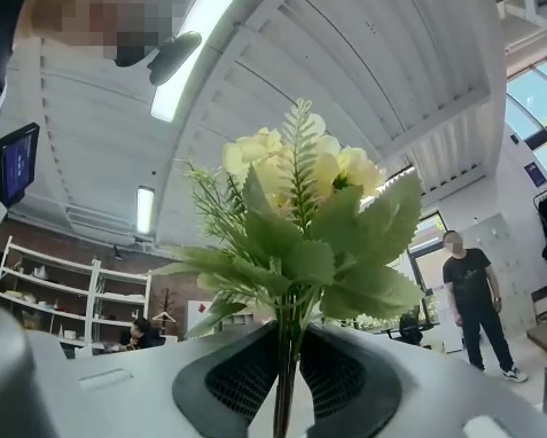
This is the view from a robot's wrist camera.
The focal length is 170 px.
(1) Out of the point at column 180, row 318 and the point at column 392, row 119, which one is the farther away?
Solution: The point at column 180, row 318
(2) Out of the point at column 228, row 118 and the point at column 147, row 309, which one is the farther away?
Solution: The point at column 147, row 309
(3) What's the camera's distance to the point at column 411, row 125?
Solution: Approx. 5.2 ft
